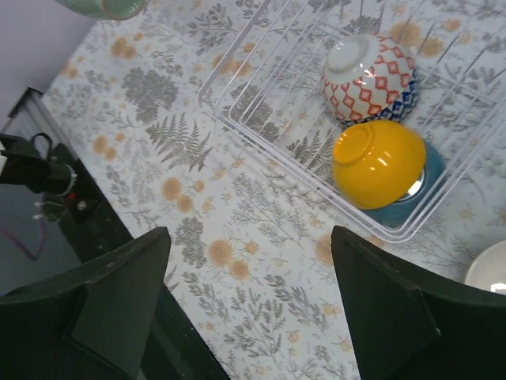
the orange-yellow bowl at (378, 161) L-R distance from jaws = 134 millimetres right.
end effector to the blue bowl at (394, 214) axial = 129 millimetres.
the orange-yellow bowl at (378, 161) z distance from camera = 330 millimetres.
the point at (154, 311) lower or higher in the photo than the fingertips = Lower.
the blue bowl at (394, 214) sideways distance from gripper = 162 millimetres right.
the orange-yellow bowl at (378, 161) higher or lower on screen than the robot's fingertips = Higher.
